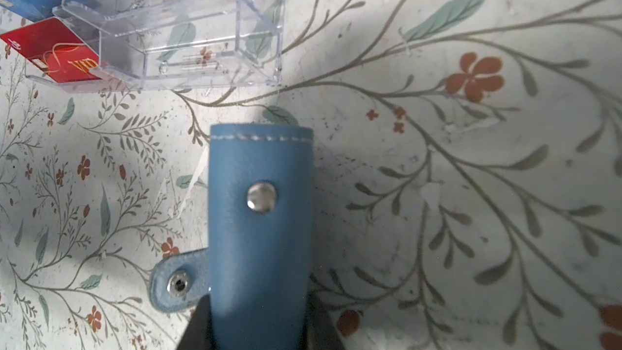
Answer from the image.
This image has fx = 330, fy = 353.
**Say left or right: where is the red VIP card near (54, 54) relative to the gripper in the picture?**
Left

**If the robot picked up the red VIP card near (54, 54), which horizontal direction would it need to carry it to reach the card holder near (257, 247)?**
Right

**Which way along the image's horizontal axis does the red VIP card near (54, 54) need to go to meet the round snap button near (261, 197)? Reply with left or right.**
Right

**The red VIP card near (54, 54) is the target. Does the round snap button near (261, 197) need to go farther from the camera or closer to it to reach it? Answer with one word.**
Farther

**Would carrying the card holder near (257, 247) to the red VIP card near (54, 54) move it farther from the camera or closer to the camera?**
Farther

